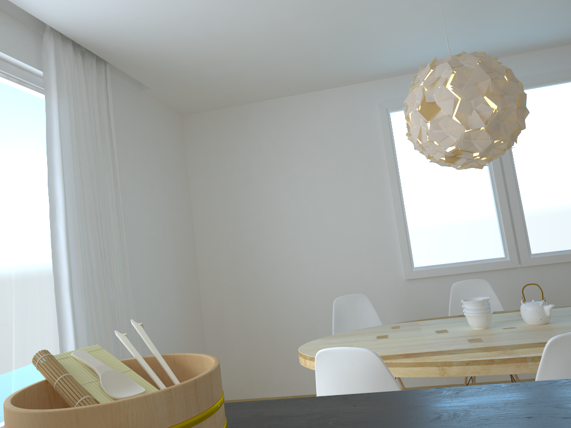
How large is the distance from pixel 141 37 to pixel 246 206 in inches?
79.0

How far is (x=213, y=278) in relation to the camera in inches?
187

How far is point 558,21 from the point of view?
12.0ft

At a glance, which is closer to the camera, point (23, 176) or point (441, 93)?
point (441, 93)

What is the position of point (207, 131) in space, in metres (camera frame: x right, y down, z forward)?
(-0.76, -0.80, 4.84)

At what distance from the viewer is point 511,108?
242 cm

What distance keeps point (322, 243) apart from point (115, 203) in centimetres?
193

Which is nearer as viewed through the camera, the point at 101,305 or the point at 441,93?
the point at 441,93

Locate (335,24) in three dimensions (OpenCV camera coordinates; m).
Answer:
(0.33, -1.25, 3.24)

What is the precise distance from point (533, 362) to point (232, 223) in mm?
3091

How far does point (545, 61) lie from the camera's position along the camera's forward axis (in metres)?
4.25

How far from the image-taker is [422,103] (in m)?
2.54

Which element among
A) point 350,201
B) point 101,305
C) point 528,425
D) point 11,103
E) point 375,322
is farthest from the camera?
point 350,201

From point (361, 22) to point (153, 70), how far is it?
5.04 feet

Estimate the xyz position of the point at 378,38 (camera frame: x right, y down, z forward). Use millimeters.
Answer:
(672, -1270, 3572)

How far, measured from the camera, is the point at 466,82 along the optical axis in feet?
8.03

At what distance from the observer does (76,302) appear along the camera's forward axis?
2.82m

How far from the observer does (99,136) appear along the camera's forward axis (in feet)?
10.6

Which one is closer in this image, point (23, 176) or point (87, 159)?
point (23, 176)

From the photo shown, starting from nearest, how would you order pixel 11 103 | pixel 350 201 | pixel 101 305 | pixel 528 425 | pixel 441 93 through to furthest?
pixel 528 425 → pixel 441 93 → pixel 11 103 → pixel 101 305 → pixel 350 201

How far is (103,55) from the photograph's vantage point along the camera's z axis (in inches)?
129

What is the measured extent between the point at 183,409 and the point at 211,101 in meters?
4.00

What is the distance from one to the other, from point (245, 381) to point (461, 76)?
11.0 ft
